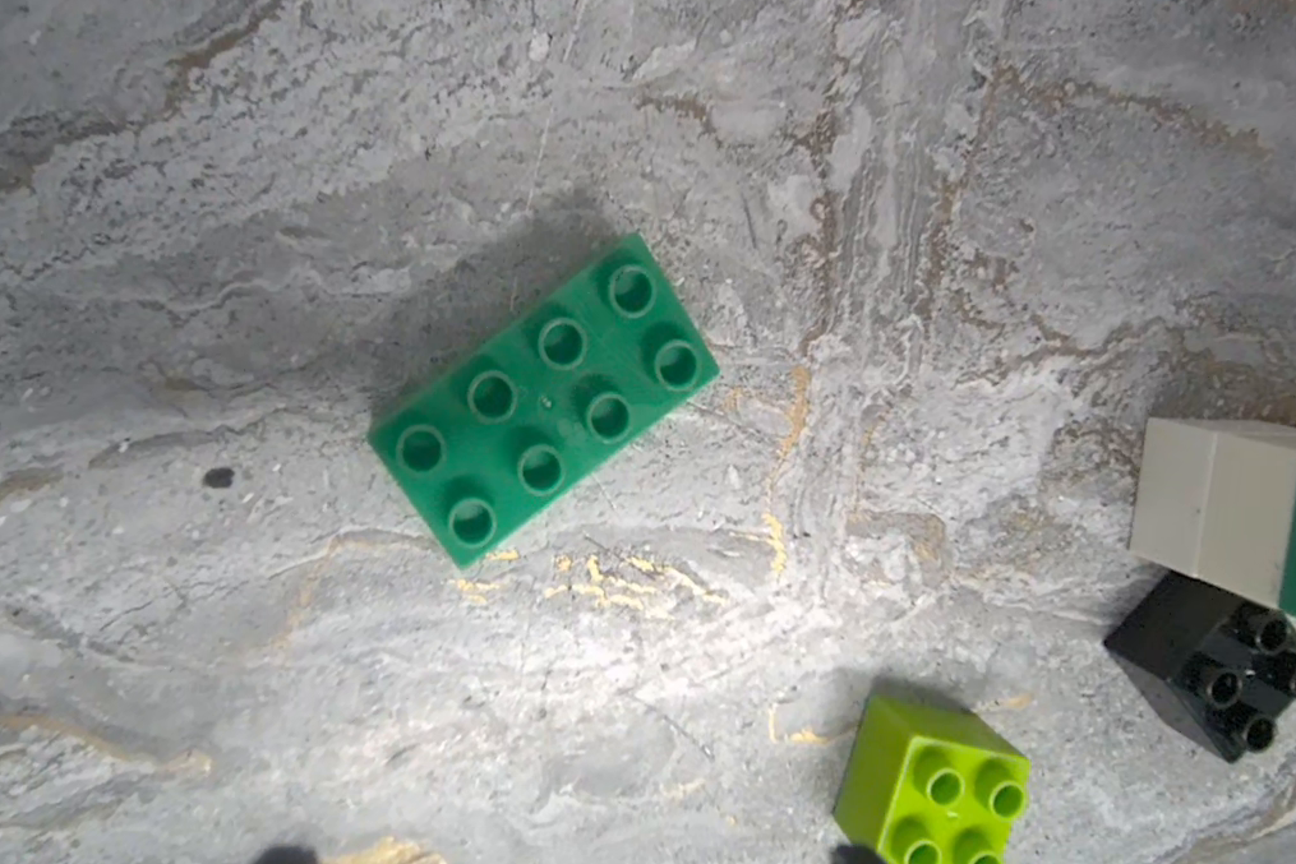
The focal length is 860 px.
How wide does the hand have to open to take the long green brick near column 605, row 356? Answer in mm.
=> 31
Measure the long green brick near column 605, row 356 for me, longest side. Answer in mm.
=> 62
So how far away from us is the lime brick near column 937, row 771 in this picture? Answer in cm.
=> 18.6
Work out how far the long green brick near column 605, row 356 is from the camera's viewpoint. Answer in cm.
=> 16.5
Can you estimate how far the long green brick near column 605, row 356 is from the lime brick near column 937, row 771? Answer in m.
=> 0.112
